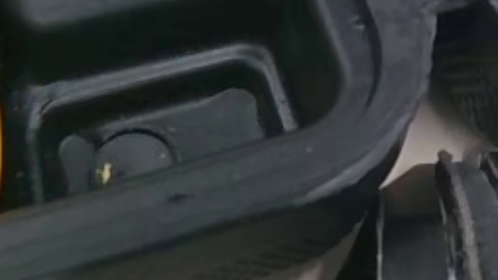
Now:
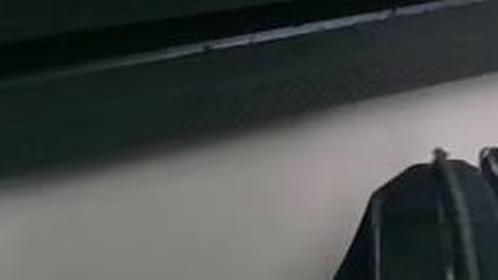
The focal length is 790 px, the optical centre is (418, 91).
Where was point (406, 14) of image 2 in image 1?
moved
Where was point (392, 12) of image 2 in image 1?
moved
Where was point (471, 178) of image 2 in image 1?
on the gripper
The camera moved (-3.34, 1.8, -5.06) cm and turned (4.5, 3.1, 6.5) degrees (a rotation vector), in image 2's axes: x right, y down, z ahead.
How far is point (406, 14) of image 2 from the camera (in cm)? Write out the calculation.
Match in image 1: it moved, so can't triangulate
Depth by eye ≈ 11.2 cm
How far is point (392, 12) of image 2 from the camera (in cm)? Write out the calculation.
Match in image 1: it moved, so can't triangulate
Depth by eye ≈ 11.1 cm
